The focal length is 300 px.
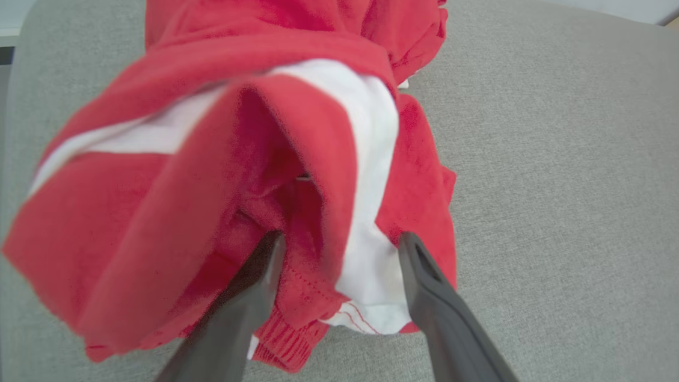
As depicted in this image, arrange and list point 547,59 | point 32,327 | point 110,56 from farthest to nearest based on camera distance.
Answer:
1. point 547,59
2. point 110,56
3. point 32,327

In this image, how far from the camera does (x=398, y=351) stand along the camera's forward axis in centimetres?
16.3

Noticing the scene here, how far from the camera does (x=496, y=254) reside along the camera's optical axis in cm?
19.3

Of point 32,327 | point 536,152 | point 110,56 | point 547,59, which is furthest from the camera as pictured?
point 547,59

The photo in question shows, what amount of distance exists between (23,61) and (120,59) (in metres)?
0.074

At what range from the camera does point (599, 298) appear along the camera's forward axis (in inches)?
8.03

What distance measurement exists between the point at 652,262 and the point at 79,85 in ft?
1.454

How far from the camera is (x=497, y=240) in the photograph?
0.197 m

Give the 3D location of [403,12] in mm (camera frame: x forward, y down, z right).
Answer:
(171, -104, 37)

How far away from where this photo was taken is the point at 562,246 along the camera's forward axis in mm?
208

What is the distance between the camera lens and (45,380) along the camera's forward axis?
139mm

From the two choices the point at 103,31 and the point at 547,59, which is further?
the point at 547,59

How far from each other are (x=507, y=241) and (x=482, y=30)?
194 millimetres

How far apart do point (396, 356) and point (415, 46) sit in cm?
18.6

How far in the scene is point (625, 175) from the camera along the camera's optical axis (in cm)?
24.6

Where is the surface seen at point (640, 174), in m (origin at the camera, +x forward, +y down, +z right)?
(0.252, -0.016, 0.273)

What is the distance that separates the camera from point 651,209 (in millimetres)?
243

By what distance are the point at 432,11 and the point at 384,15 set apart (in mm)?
40

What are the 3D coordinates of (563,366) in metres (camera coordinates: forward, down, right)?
(0.184, 0.117, 0.149)

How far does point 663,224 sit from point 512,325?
0.637ft

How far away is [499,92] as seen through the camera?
24.2cm

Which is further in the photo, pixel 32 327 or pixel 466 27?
pixel 466 27

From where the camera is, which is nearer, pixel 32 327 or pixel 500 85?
pixel 32 327
